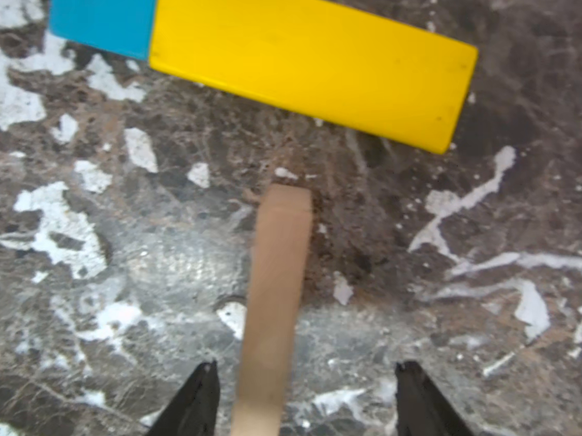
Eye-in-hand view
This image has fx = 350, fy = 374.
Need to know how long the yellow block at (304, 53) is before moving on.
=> 9 cm
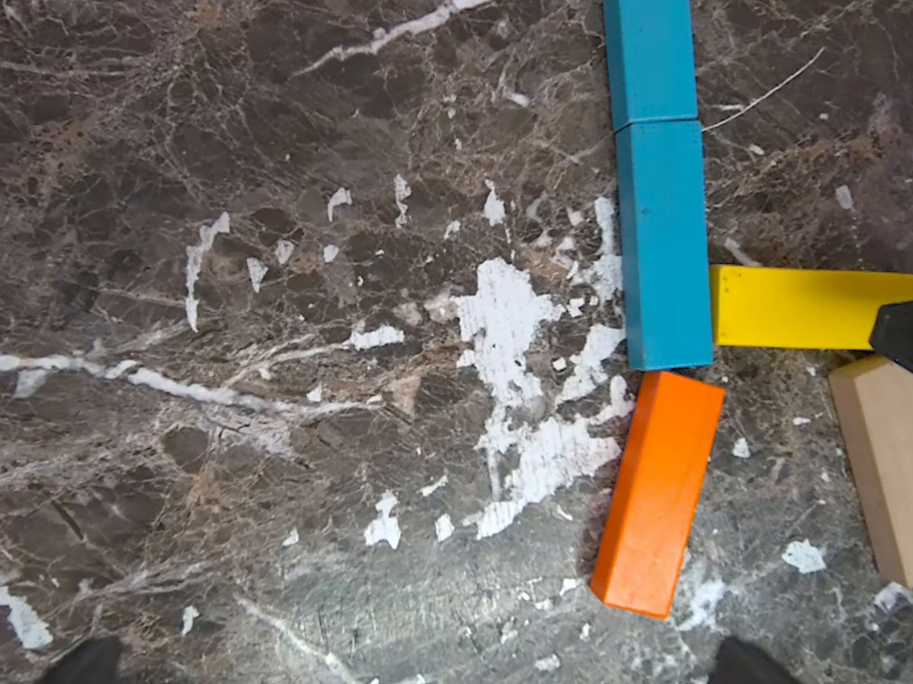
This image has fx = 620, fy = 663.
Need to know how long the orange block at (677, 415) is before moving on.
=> 9 cm
